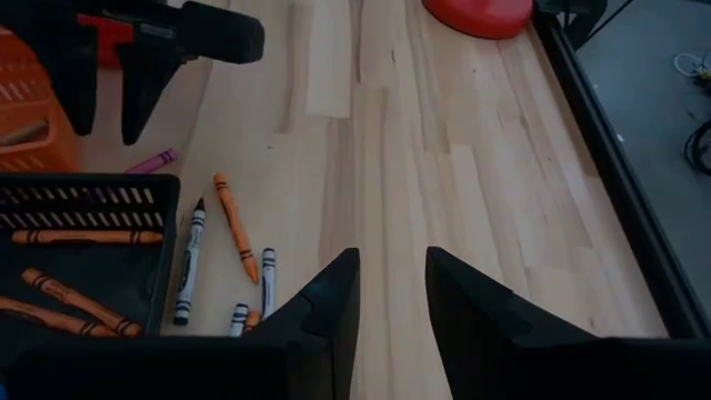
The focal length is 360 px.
How far does point <684, 50> lie from the point of view of this shot?

Looking through the camera, point <684, 50> is about 2.148 m away.

Range to point <582, 270>?

The range from the camera to point <582, 270> is 0.296 m.

Point <92, 256> from point <512, 336>, distance?

The straight-line distance between point <92, 256> and point <512, 336> is 0.271 m.

